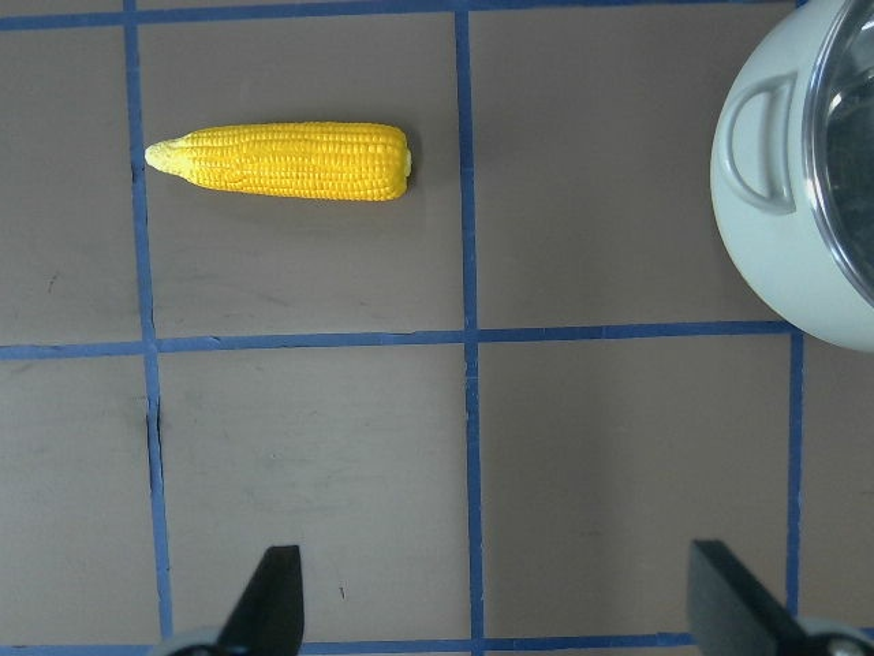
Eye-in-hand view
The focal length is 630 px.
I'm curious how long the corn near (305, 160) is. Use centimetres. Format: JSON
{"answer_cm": 18.4}
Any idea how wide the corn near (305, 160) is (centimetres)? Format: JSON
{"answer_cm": 4.7}
